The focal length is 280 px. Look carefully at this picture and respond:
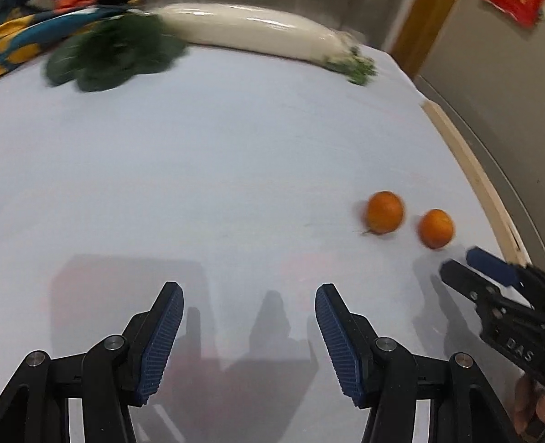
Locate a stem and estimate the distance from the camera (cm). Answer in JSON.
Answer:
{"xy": [367, 232], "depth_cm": 21.3}

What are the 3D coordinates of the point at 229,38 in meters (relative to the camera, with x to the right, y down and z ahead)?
(-0.054, -0.250, 0.322)

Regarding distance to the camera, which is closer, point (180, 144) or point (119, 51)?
point (180, 144)

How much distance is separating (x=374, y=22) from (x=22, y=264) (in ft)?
2.50

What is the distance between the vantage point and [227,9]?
0.30 meters

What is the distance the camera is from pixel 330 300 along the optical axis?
0.10 meters

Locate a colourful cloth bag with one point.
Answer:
[60, 11]

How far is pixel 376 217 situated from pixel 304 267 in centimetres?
6.8

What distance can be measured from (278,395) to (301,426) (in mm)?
24

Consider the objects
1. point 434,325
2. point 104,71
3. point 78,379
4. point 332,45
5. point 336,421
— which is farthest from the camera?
point 332,45

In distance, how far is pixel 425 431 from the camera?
0.437 ft

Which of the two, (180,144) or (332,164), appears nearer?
(180,144)

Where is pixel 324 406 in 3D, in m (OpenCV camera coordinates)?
(0.032, 0.105, 0.133)

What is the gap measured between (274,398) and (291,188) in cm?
14.9

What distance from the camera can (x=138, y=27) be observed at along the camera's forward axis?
226 mm

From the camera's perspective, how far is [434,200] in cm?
26.7

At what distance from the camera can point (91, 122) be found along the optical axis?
205mm

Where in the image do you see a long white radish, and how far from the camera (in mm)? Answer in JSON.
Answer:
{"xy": [251, 28], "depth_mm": 313}

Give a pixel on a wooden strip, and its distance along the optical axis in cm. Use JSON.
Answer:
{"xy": [475, 171], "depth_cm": 30.9}

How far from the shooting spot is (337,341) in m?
0.09

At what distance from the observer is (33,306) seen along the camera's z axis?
0.376 ft
